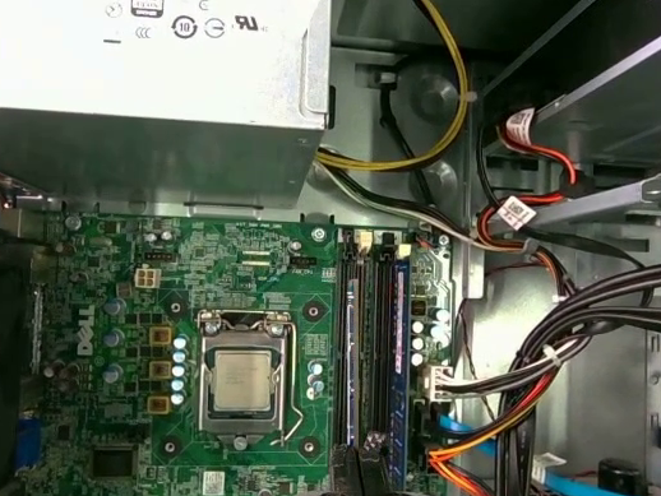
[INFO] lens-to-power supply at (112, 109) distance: 138 mm.
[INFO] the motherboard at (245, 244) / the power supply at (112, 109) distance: 147 mm.
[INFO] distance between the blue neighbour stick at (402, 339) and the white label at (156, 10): 187 mm.
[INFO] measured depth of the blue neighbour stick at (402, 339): 263 mm.
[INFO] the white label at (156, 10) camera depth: 141 mm.
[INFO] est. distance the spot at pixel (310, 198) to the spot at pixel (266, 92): 153 mm.
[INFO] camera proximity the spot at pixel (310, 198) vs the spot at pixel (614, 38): The spot at pixel (614, 38).
